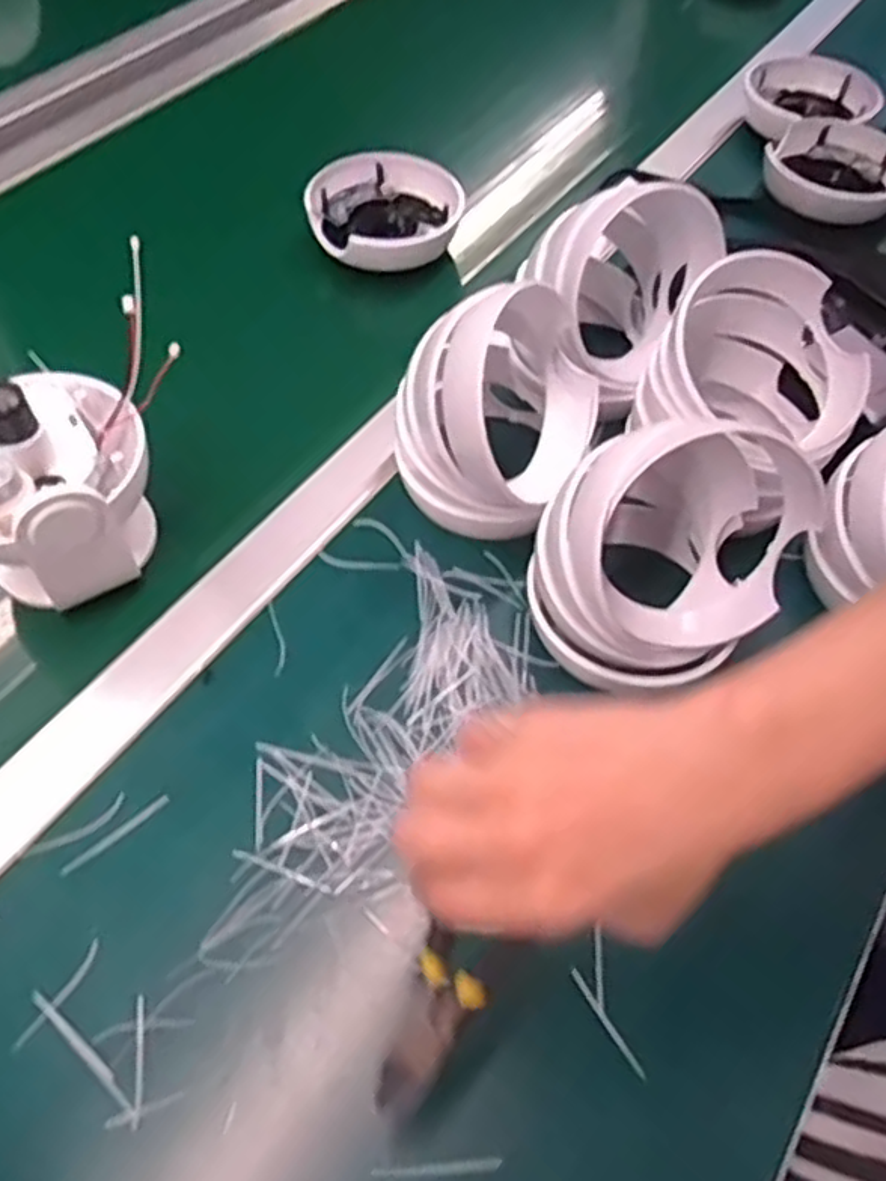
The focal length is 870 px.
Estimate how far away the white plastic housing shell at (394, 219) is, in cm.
65.6
